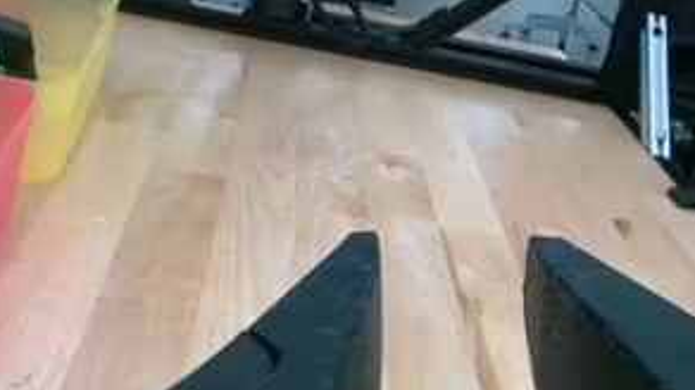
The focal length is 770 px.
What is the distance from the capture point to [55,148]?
17.89 inches

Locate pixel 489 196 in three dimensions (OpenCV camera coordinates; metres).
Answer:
(0.103, 0.000, 0.560)

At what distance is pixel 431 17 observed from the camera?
0.754 m

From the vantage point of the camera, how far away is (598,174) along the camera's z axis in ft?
2.089

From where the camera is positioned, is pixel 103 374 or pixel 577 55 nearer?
pixel 103 374

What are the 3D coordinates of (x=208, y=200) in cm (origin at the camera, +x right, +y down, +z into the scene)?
(-8.4, 0.3, 47.5)

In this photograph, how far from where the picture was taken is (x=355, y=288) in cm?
8.7

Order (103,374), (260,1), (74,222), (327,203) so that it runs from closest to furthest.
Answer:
(103,374), (74,222), (327,203), (260,1)

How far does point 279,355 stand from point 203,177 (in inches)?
17.23

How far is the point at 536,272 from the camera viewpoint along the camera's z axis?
0.100 metres

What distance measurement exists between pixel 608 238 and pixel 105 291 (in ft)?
1.109

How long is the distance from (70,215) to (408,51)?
0.422m

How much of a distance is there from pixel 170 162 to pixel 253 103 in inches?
4.89

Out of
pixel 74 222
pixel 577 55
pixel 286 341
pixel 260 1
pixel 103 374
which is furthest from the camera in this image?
pixel 577 55

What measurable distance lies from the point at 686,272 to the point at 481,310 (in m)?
0.178

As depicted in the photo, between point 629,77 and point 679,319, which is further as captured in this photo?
point 629,77

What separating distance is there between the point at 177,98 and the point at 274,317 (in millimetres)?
532

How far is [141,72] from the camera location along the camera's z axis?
0.621 m

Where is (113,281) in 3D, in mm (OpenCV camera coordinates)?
(-116, 42, 394)

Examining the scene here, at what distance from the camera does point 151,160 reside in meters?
0.505

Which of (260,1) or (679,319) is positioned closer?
(679,319)

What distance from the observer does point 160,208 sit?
1.499 ft

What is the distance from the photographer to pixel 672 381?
66 millimetres
